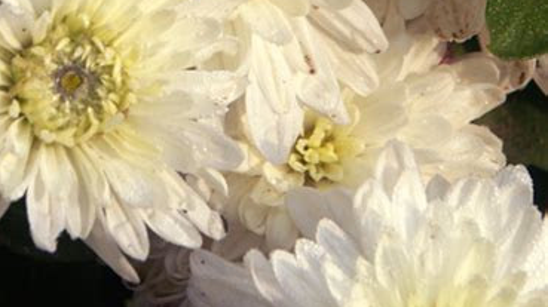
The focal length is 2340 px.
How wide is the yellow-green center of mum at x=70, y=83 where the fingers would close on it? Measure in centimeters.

Probably around 1.9 cm.

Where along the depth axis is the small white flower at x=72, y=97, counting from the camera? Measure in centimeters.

Somewhere near 35.1 cm.

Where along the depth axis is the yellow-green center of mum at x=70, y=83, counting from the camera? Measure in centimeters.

The yellow-green center of mum at x=70, y=83 sits about 35.1 cm away.

